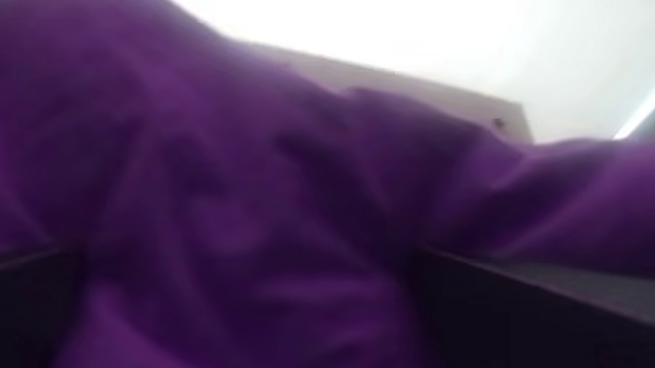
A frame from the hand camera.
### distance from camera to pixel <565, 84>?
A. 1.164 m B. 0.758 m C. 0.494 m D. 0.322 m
C

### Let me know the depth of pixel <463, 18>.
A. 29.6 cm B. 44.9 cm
B

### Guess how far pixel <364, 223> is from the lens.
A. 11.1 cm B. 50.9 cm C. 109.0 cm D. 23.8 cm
A

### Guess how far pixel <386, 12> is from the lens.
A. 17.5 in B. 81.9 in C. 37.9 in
A

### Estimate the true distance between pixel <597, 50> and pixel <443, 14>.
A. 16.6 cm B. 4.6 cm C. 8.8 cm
A

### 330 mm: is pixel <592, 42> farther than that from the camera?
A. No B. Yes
B

